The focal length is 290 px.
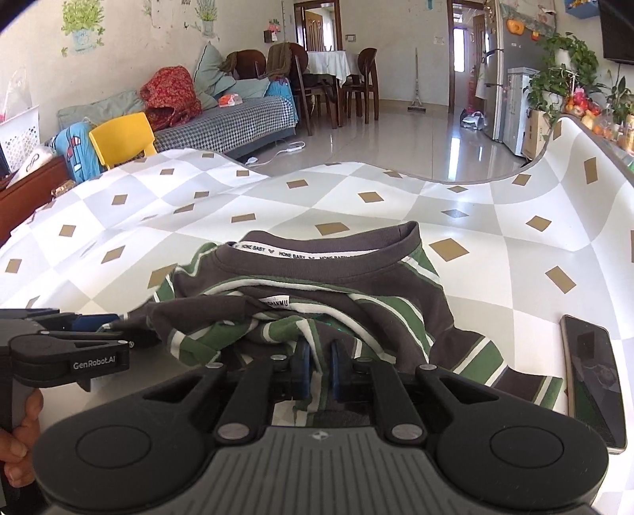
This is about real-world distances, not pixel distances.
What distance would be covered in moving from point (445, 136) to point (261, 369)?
2.99 m

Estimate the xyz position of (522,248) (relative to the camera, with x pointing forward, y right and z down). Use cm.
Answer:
(36.4, 30.3, -3.9)

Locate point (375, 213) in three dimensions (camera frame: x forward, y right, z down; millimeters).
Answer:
(526, 103, -112)

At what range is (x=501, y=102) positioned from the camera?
6.471 feet

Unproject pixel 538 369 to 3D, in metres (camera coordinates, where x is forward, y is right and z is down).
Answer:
(0.209, 0.206, 0.089)

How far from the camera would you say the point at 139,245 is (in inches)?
18.09

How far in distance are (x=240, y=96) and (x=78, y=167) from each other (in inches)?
59.73

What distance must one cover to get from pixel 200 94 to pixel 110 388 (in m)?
2.12

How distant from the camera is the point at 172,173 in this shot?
2.716 ft

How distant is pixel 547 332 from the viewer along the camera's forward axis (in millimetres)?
242

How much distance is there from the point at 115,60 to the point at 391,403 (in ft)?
7.14

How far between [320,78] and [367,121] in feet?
2.62

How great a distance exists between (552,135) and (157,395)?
78.5cm

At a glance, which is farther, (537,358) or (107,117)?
(107,117)

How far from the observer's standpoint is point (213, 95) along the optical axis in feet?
6.17

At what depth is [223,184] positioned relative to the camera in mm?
872

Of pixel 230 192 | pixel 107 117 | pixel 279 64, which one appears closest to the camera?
pixel 230 192

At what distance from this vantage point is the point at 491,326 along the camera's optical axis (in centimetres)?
25.9

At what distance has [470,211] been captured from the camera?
0.53 m

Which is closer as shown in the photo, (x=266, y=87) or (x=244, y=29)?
(x=266, y=87)

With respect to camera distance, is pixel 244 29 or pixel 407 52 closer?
pixel 244 29

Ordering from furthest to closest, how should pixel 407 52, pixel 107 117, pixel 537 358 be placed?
pixel 407 52, pixel 107 117, pixel 537 358

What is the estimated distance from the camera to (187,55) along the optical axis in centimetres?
166.8
